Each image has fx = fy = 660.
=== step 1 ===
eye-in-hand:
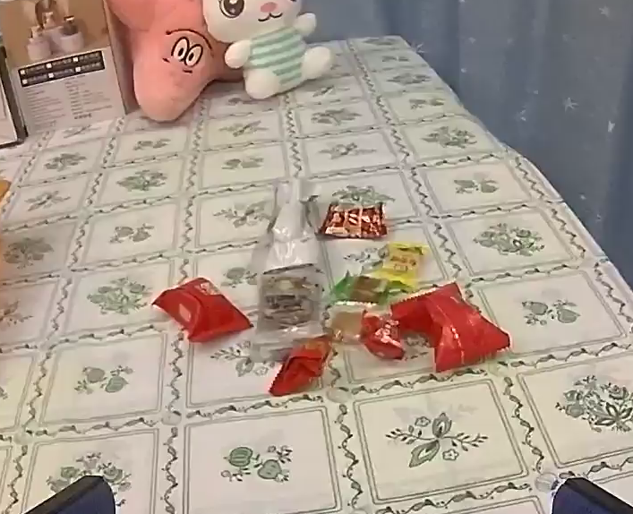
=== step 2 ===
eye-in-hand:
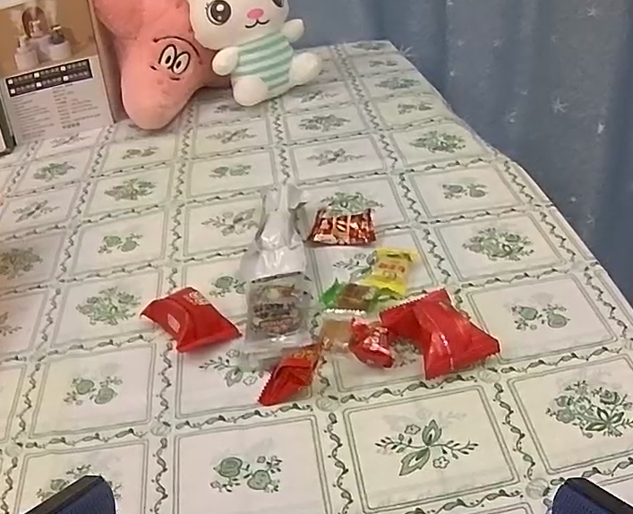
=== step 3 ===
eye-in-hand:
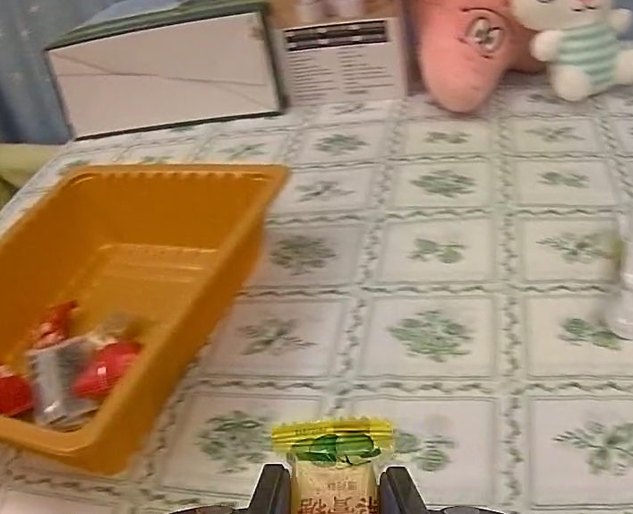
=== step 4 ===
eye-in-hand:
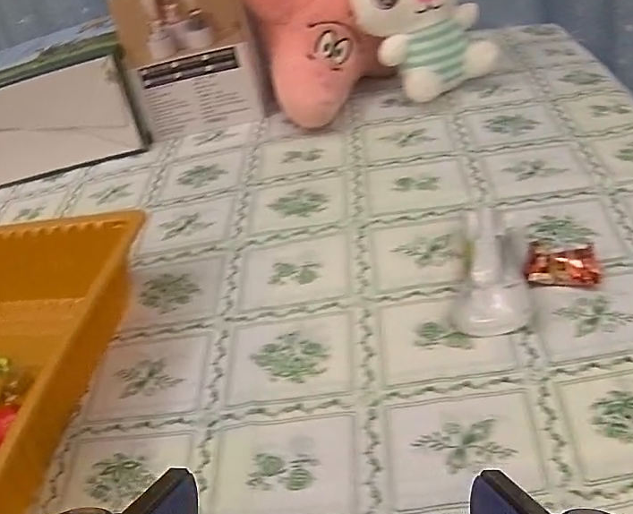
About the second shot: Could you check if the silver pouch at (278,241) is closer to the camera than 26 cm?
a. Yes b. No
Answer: b
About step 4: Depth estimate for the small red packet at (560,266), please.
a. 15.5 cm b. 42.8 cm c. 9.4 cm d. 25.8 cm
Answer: b
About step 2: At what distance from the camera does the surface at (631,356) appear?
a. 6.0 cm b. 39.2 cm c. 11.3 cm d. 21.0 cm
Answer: b
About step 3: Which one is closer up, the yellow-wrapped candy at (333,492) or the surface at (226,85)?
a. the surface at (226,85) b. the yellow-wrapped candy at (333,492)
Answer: b
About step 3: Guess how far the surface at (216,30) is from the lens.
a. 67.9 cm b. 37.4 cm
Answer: a
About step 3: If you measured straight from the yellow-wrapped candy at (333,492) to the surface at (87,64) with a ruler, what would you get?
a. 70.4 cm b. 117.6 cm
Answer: a
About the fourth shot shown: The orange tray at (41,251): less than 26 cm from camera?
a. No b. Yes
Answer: a
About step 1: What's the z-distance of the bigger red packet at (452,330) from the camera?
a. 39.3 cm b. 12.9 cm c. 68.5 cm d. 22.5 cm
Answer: a
